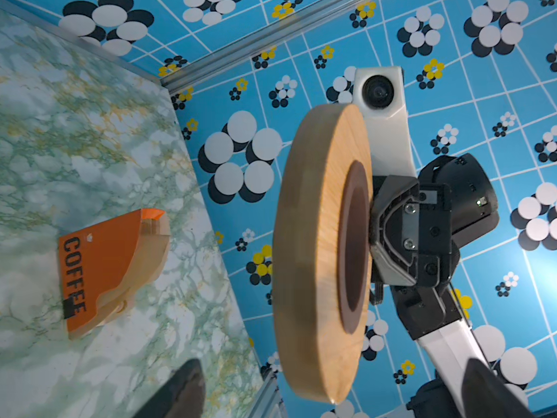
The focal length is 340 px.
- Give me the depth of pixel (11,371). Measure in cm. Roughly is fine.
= 40
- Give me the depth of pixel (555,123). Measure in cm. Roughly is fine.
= 65
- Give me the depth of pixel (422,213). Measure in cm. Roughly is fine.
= 22
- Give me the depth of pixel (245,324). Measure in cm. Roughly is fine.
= 89
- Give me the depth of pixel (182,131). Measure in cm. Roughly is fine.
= 93
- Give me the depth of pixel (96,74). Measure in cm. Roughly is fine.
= 65
